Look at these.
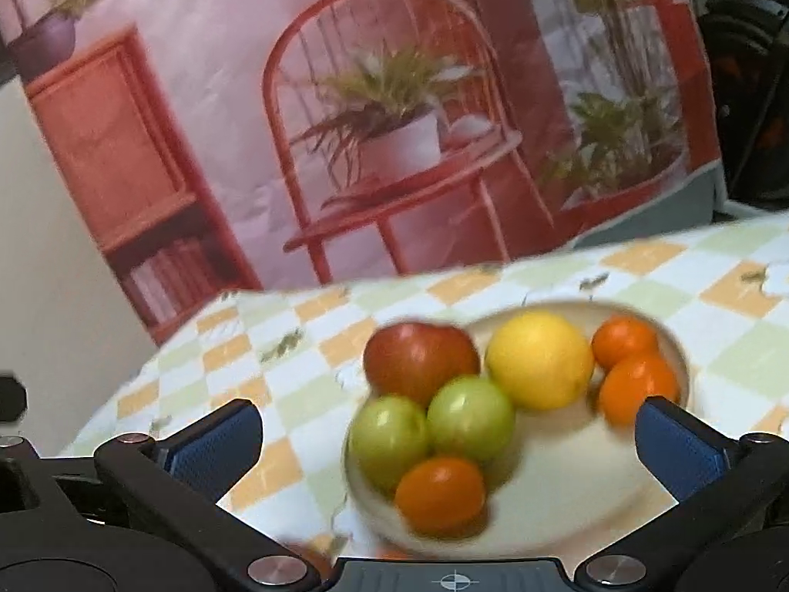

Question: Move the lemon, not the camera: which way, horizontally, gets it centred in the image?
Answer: left

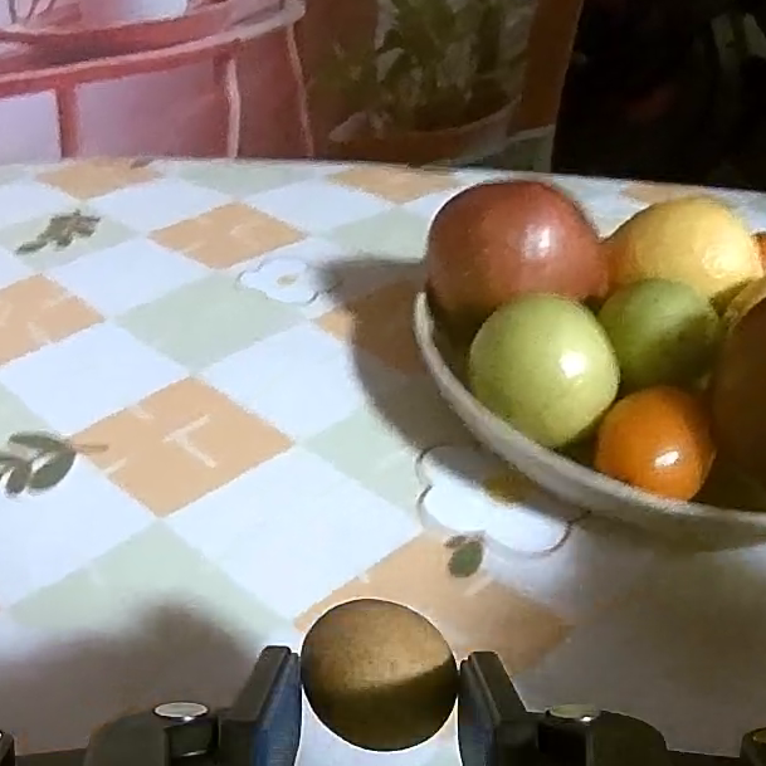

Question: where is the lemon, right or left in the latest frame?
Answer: right

